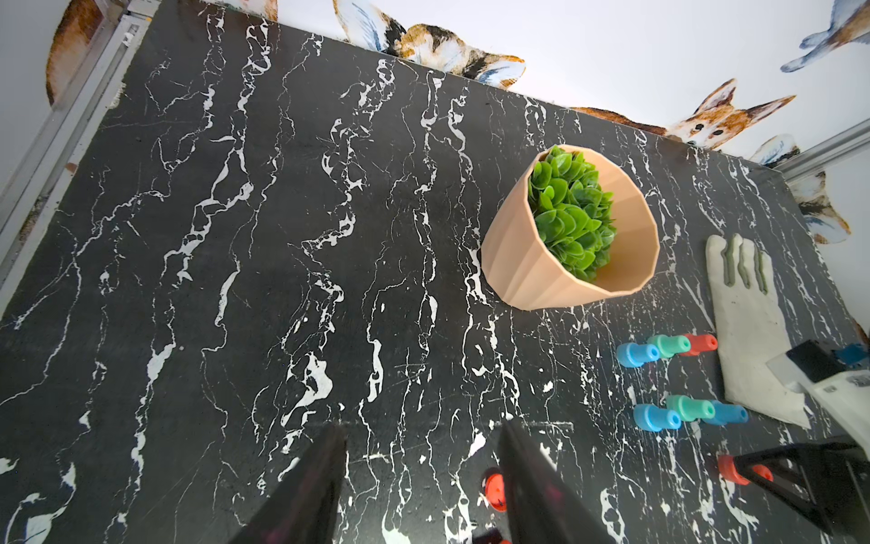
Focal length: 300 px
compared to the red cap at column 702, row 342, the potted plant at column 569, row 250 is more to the left in this shot.
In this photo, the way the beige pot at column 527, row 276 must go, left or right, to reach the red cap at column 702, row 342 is right.
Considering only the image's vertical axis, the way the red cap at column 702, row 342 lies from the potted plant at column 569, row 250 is down.
